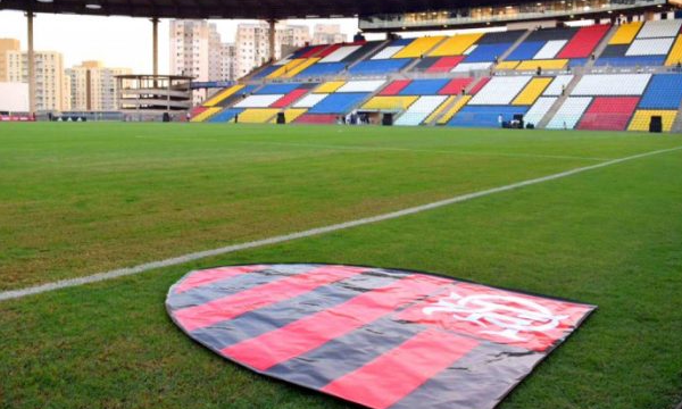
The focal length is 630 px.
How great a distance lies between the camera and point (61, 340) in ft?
10.3

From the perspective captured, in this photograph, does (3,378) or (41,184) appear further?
(41,184)

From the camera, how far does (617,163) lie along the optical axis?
14765 mm

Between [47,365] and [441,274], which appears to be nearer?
[47,365]

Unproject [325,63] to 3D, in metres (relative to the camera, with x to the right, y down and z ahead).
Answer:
(-1.55, -14.22, 63.54)

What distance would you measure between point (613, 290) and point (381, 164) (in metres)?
9.47

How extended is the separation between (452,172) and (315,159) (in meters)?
3.66

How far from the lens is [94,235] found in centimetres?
573

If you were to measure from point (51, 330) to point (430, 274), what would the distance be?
259 centimetres

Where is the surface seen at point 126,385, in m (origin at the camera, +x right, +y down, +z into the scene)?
(-0.92, 0.78, 2.69)

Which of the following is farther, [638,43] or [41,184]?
[638,43]

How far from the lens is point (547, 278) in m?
4.69

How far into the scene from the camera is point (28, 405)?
2483 mm

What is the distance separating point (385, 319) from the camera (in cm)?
371

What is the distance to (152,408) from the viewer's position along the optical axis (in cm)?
250

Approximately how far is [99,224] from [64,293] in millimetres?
2481

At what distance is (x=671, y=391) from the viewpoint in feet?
9.19

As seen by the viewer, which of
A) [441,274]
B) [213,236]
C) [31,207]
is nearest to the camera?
[441,274]

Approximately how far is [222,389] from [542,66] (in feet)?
168

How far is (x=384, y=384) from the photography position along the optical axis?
110 inches

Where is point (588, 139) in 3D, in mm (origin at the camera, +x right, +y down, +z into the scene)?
(10148, -2685, 26309)

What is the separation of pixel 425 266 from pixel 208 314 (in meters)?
1.95

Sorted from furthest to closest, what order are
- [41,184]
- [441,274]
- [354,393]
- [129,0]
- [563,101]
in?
[129,0], [563,101], [41,184], [441,274], [354,393]
